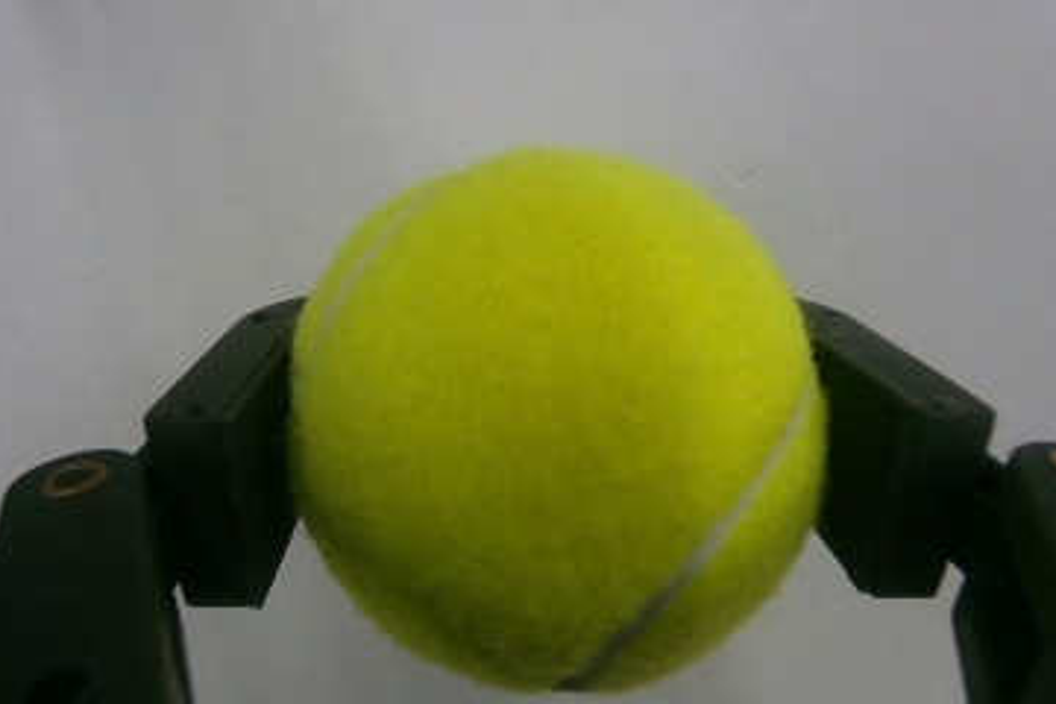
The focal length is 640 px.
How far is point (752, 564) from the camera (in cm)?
6.7
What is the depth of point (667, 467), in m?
0.064
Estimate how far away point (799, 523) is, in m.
0.072
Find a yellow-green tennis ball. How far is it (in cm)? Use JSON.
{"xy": [558, 423], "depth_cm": 6.5}
